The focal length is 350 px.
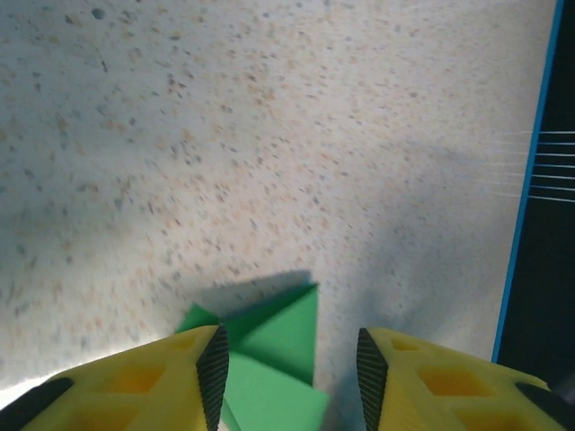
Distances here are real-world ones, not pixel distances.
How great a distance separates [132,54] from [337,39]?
0.359 feet

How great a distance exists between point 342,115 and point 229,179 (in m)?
0.082

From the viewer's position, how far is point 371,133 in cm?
21.7

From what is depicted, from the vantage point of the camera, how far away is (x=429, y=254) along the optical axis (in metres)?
0.313

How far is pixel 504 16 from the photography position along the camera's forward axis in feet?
1.165

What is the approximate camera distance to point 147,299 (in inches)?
5.08

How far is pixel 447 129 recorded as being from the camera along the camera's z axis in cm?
29.8

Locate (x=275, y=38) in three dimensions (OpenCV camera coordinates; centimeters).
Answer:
(-0.5, -7.7, 15.2)

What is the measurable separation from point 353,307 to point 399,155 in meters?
0.110

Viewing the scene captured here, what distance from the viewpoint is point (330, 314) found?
0.216 metres

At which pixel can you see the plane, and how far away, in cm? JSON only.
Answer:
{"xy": [278, 337], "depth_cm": 16.8}

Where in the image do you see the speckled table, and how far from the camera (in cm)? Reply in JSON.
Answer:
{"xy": [270, 135], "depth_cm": 15.9}

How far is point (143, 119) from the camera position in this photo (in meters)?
0.118

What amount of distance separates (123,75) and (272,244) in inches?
3.75

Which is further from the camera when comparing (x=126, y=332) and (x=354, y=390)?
(x=354, y=390)

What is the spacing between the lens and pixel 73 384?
6.1 centimetres

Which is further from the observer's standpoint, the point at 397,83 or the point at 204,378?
the point at 397,83

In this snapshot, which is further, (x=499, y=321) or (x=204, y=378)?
(x=499, y=321)

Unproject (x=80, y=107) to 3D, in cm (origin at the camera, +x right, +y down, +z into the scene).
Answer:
(-6.2, -3.2, 10.4)
